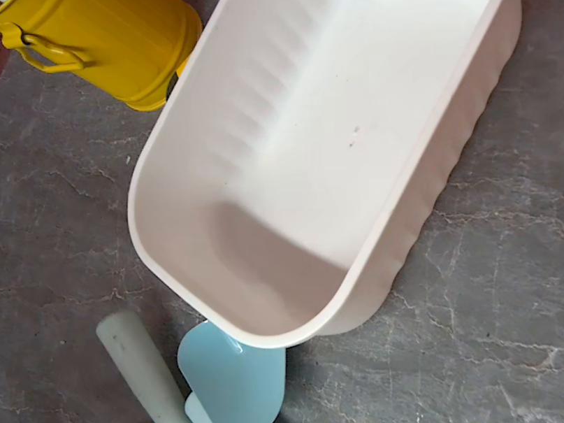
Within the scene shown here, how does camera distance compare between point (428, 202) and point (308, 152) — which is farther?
point (308, 152)

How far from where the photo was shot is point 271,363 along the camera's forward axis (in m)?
0.282

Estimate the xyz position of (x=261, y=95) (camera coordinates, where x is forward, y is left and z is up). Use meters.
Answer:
(0.337, 0.010, 0.071)

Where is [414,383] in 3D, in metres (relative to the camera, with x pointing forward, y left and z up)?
(0.239, -0.070, -0.086)

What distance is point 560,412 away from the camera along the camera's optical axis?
19.2 cm

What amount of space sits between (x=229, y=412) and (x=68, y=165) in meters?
0.287

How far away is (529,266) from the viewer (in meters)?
0.219

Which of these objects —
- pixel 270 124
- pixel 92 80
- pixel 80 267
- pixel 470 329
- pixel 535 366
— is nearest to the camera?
pixel 535 366

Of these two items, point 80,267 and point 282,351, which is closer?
point 282,351

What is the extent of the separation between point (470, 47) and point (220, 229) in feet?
0.672

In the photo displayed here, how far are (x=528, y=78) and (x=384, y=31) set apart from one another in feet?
0.339

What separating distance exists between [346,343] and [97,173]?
276mm

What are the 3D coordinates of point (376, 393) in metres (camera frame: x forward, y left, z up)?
(0.250, -0.052, -0.094)

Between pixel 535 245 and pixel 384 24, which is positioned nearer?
pixel 535 245

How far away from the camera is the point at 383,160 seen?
28.7 centimetres

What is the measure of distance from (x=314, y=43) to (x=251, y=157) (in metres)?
0.085

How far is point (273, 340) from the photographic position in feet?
0.725

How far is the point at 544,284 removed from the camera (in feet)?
0.696

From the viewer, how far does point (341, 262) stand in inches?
11.27

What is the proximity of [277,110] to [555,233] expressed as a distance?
20.3cm

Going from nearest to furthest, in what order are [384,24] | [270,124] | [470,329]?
1. [470,329]
2. [384,24]
3. [270,124]

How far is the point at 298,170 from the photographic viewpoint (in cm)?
32.7

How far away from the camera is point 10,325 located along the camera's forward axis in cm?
46.0
